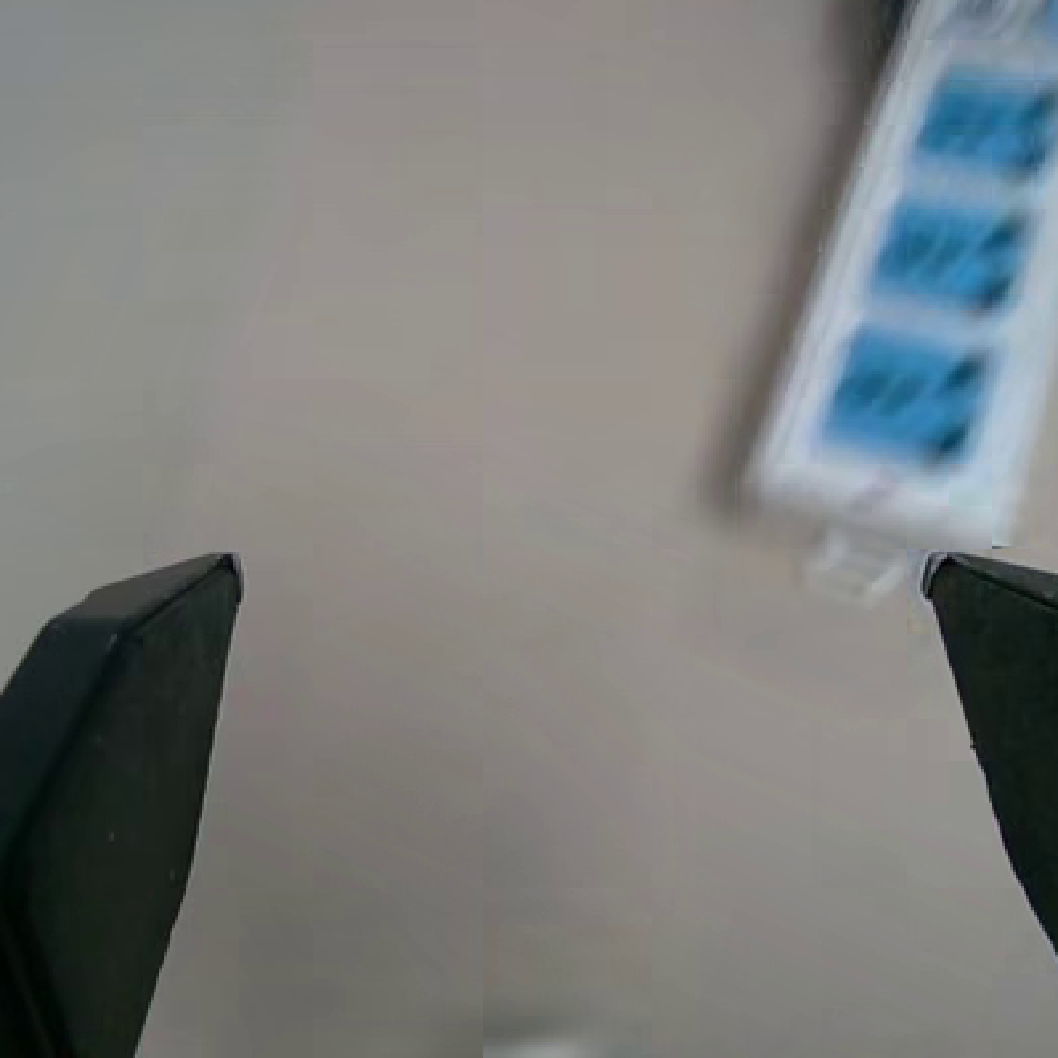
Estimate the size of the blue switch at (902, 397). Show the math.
True size: about 3.2 cm
Edges: (839, 383), (981, 416)
Size in the image = sqrt((981 - 839)^2 + (416 - 383)^2) = 146 px
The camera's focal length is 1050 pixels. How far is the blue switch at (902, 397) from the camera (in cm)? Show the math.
Distance = focal length * true size / size in the image = 1050 * 3.2 / 146 = 23.0 cm
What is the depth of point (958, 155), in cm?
26.7
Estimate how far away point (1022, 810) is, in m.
0.09
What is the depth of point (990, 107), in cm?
27.0
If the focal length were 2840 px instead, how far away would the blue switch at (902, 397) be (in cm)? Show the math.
Distance = focal length * true size / size in the image = 2840 * 3.2 / 146 = 62.2 cm
